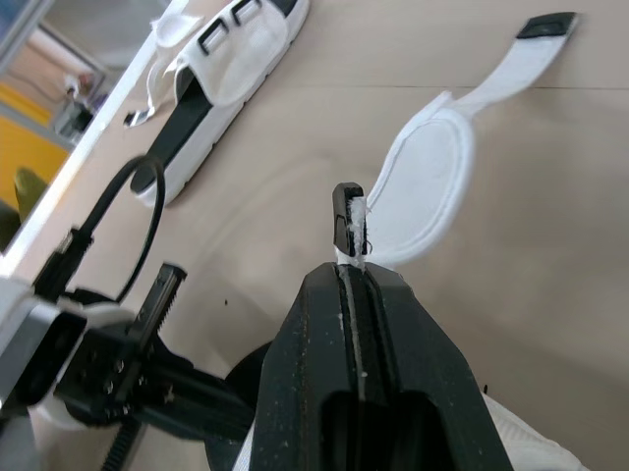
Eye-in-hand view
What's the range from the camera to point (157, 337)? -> About 19.8 cm.
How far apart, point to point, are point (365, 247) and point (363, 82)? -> About 21.8 cm.
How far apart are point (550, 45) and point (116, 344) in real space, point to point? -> About 24.8 cm.
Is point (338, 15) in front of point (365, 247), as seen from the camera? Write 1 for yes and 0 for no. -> 0
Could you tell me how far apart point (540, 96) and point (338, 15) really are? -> About 22.2 cm.
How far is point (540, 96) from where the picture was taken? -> About 18.1 cm.
